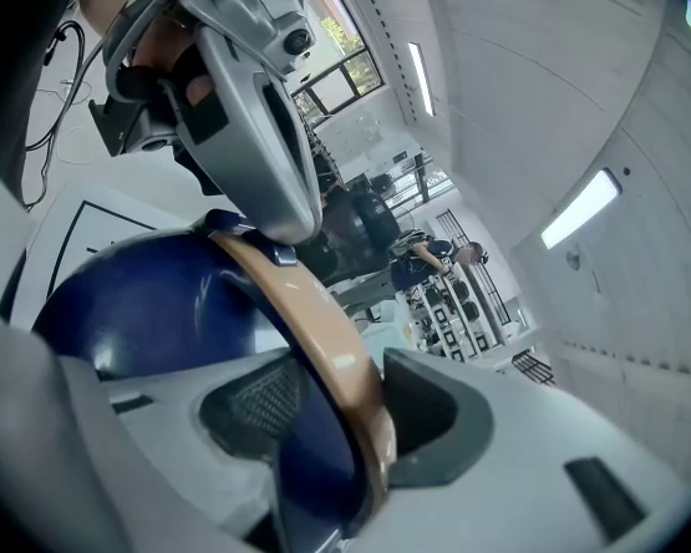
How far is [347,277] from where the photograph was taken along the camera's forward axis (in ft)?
3.627

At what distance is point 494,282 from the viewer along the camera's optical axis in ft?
21.409

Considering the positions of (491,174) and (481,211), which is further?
(481,211)

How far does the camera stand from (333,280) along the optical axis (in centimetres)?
112.8

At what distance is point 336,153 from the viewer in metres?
4.120

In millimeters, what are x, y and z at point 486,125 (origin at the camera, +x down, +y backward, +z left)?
(-1865, -1584, -1787)

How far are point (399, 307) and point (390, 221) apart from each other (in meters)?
1.717

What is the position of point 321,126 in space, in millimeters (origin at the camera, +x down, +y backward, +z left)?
(-3305, -3402, 541)

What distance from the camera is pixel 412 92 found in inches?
105.99

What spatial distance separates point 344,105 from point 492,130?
10.445ft

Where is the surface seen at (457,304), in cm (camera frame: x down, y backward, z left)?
(43.3, -250.0, -162.3)

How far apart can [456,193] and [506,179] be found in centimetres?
558.3

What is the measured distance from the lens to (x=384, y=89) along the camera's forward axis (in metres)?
2.795

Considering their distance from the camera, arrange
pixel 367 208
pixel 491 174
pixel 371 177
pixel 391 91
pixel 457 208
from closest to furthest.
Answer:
1. pixel 367 208
2. pixel 491 174
3. pixel 391 91
4. pixel 371 177
5. pixel 457 208

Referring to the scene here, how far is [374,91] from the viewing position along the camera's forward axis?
287.4 centimetres

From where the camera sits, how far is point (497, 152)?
1.723 meters

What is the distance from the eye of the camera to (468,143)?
2196mm

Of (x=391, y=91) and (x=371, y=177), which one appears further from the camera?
(x=371, y=177)

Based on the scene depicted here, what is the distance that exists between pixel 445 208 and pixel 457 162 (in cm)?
443.6

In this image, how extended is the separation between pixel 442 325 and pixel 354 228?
2.374 meters

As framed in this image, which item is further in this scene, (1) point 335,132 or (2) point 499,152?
(1) point 335,132

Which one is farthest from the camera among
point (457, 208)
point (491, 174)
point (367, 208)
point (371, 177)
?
point (457, 208)

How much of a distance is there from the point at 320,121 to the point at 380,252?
418.4 centimetres
